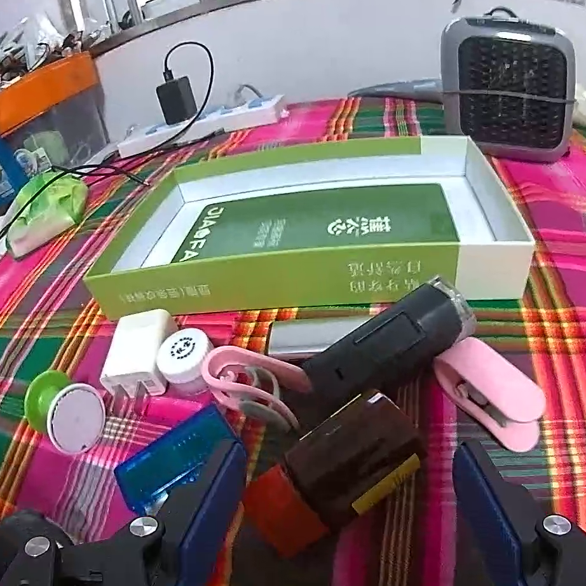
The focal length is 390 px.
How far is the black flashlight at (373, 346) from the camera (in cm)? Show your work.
True size ≈ 2.7 cm
Endpoints: (360, 325), (399, 385)
Apparent size = √((399 - 360)² + (385 - 325)²) = 72 px
Distance from the camera = focal length · true size / apparent size = 390 · 2.7 / 72 = 14.6 cm
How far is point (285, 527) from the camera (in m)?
0.105
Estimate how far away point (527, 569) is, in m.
0.064
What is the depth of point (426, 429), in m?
0.146
